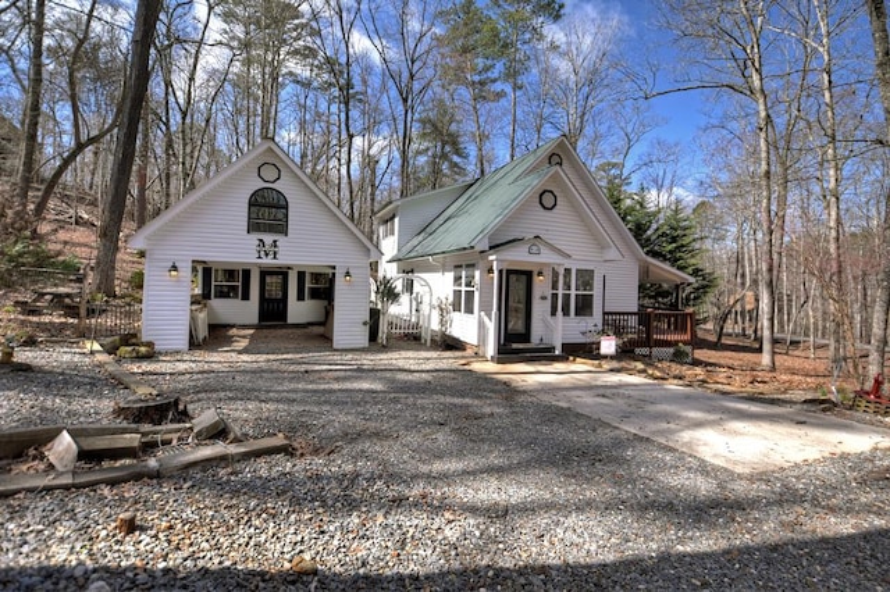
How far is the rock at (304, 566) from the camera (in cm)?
277.3
